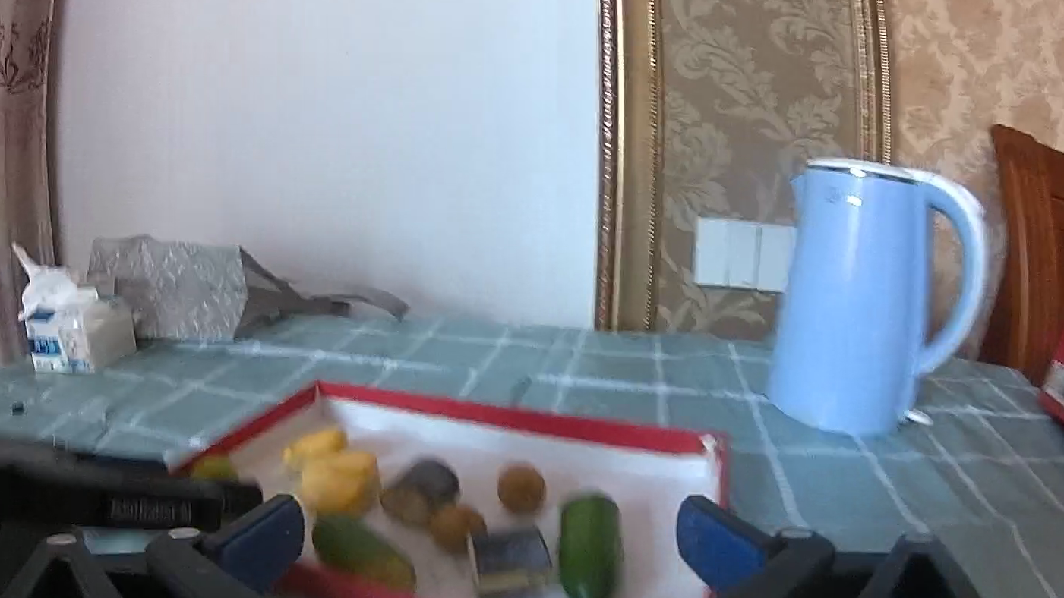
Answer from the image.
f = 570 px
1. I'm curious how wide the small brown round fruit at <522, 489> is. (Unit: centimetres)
3 cm
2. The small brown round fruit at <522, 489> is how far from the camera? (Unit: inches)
13 in
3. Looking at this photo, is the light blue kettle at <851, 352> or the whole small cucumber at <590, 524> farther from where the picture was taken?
The light blue kettle
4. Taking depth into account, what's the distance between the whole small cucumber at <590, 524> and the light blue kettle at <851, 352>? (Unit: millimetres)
302 mm
